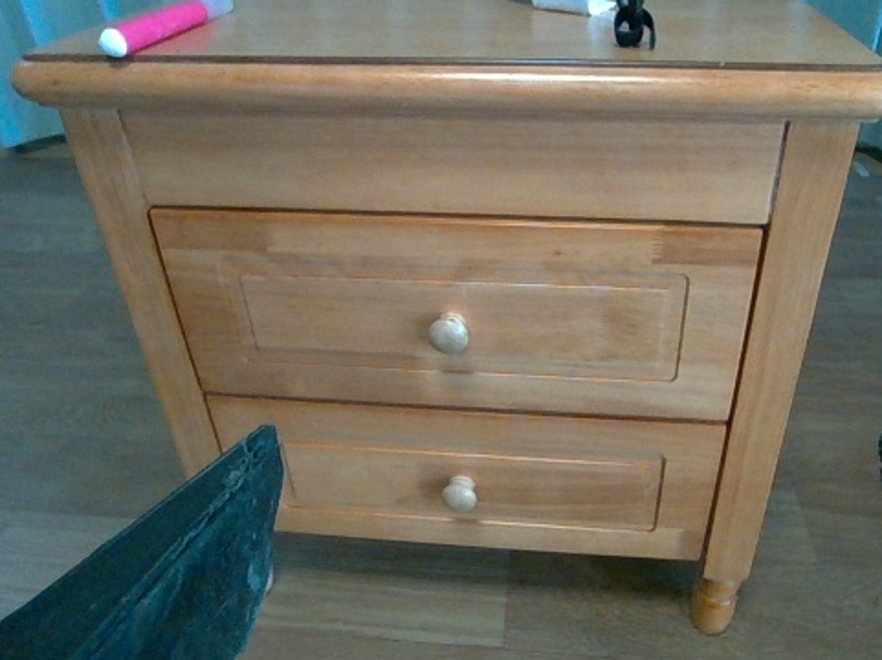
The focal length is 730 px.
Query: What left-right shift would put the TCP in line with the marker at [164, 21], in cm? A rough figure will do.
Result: left 21 cm
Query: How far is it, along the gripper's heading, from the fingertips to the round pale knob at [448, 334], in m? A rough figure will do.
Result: 0.30 m
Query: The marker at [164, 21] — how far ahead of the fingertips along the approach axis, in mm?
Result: 373 mm
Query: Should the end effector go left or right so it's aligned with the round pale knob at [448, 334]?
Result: left
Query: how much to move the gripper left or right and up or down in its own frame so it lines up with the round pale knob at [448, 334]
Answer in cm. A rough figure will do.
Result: left 5 cm, down 18 cm
